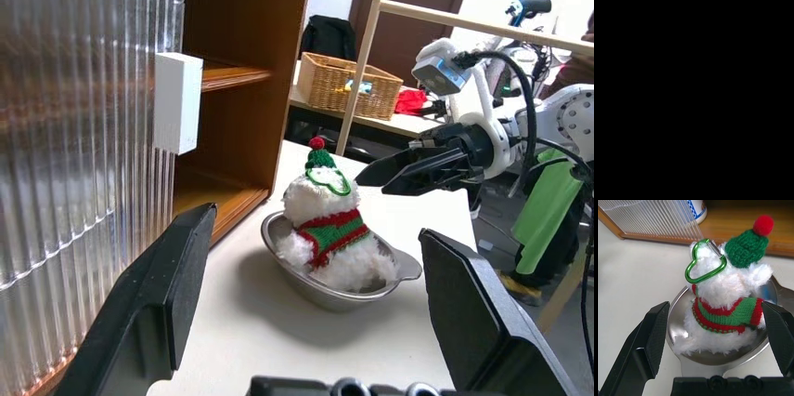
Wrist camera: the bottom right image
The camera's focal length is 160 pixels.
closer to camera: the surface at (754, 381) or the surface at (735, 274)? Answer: the surface at (754, 381)
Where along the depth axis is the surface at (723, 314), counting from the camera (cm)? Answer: around 15.4 cm
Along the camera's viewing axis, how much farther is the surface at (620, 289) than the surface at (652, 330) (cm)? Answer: around 26.2 cm
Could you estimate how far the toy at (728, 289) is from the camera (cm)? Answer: around 14.2 cm
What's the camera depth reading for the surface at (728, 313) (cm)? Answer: around 15.3 cm
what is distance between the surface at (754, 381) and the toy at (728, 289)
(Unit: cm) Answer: around 9.1 cm
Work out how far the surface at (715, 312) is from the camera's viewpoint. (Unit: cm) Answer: around 15.6 cm
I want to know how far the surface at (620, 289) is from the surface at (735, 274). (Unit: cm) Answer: around 27.6 cm
